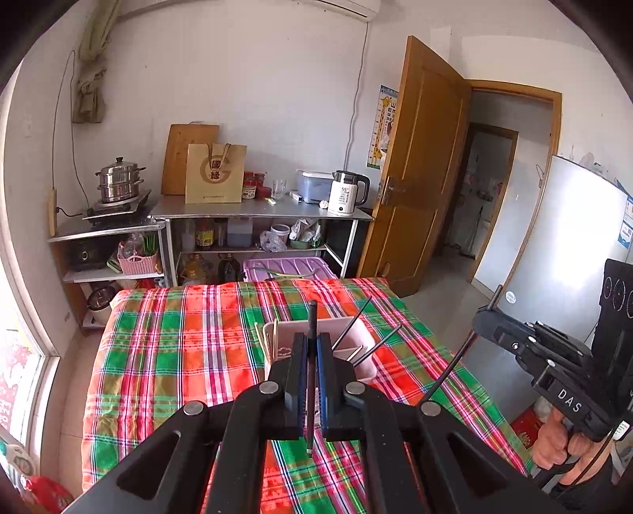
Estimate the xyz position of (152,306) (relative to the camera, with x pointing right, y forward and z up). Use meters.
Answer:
(-0.382, 0.466, -0.107)

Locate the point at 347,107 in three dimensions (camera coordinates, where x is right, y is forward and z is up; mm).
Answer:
(219, 1463, 1052)

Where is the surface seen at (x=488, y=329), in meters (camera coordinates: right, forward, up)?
(0.122, 0.134, -0.048)

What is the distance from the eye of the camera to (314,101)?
1376mm

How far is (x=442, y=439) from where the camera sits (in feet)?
0.15

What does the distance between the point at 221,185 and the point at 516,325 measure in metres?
1.30

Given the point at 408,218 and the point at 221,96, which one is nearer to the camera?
the point at 221,96

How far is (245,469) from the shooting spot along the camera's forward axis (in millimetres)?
40

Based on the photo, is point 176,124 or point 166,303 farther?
point 176,124

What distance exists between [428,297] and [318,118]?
5.965 feet

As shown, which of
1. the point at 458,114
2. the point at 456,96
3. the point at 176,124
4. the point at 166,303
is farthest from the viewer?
the point at 458,114

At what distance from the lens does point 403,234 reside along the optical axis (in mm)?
1630

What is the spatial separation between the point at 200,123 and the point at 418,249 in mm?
1792

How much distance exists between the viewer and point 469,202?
3.20 meters

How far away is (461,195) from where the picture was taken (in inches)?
120.37

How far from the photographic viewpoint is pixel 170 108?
3.474ft

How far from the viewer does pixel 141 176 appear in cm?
115.3

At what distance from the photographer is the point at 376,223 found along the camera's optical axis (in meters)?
1.45

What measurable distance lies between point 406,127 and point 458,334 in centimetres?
161.7

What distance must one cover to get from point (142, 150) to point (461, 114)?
86.39 inches

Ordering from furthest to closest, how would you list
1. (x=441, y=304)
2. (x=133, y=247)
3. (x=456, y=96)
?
(x=441, y=304)
(x=456, y=96)
(x=133, y=247)

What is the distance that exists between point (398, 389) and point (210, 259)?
1443 mm

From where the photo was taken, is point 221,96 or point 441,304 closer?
point 221,96
